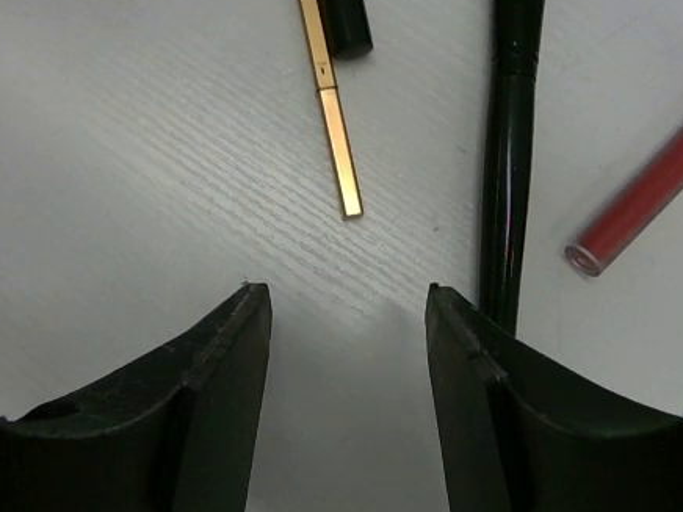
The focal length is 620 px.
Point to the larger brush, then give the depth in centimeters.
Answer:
(517, 90), 18.2 centimeters

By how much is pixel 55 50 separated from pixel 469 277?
143 millimetres

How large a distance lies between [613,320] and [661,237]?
31 millimetres

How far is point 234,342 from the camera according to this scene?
0.364 ft

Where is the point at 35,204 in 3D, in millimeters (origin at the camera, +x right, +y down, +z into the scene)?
(-90, -15, 180)

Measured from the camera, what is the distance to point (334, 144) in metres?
0.182

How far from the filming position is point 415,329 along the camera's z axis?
7.24 inches

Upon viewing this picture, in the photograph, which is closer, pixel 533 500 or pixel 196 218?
pixel 533 500

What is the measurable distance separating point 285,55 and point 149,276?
7.9 centimetres

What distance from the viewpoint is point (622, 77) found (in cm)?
19.6

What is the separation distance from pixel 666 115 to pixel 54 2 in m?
0.198

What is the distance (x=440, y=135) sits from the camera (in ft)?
0.623

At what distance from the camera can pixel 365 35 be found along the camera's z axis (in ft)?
0.599

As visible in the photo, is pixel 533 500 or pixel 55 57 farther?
pixel 55 57

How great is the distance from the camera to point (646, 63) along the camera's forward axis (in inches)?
7.74

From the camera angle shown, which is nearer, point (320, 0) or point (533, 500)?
point (533, 500)

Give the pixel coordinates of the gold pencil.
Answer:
(321, 60)

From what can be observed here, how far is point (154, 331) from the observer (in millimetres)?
179

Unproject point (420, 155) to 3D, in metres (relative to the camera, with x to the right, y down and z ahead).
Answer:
(0.024, -0.031, 0.189)
